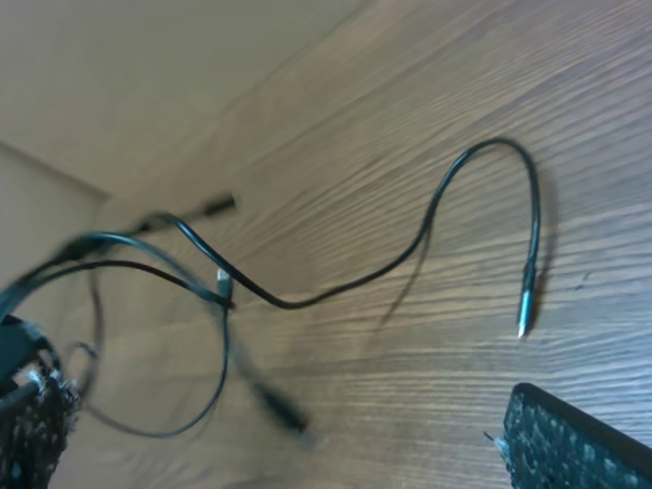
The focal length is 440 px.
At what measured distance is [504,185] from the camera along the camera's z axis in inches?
12.84

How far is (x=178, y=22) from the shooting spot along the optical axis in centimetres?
60.5

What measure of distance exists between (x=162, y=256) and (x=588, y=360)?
59.7 cm

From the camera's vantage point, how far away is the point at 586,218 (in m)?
0.280

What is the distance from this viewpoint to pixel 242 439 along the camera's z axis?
0.405m

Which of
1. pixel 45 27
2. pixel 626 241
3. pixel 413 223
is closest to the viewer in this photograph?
pixel 626 241

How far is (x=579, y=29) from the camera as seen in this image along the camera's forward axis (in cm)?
33.5

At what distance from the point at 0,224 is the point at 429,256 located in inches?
37.86

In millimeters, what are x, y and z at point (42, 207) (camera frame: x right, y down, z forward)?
(-655, -87, 968)

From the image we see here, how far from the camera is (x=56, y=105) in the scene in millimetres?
771

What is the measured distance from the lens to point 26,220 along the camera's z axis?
0.940 meters

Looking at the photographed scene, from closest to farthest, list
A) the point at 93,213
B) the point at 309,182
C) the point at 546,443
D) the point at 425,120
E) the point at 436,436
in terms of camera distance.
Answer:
the point at 546,443 → the point at 436,436 → the point at 425,120 → the point at 309,182 → the point at 93,213

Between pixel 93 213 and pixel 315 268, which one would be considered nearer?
pixel 315 268

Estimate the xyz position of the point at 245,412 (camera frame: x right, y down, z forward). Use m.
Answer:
(-0.078, 0.161, 0.417)

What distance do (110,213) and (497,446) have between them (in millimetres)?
948

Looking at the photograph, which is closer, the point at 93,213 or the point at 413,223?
the point at 413,223

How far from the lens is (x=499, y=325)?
0.953 ft

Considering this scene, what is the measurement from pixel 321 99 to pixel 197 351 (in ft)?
1.109

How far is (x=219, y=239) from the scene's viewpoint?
22.88 inches

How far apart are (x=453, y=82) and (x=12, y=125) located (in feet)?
2.821

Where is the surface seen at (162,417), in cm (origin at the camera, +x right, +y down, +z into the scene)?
(-19.5, 20.6, 50.9)

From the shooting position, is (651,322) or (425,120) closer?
(651,322)

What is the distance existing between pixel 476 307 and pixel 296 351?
171 mm
